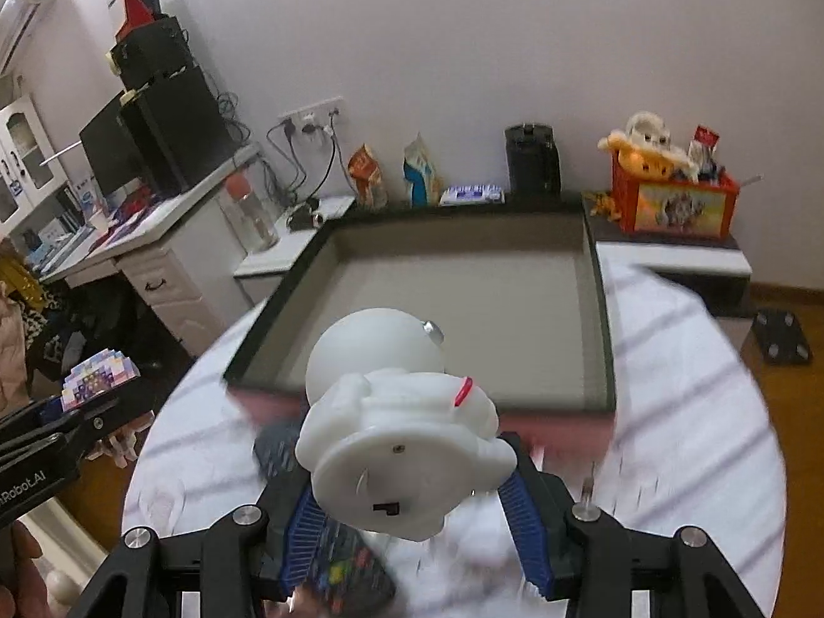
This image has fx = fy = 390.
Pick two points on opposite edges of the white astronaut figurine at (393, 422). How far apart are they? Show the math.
Physical span ≈ 4.2 cm
Edges: (312, 482), (455, 377)
Apparent span = sqrt((455 - 312)^2 + (482 - 377)^2) = 177 px
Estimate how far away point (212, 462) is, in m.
0.291
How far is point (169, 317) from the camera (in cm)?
109.5
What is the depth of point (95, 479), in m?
1.248
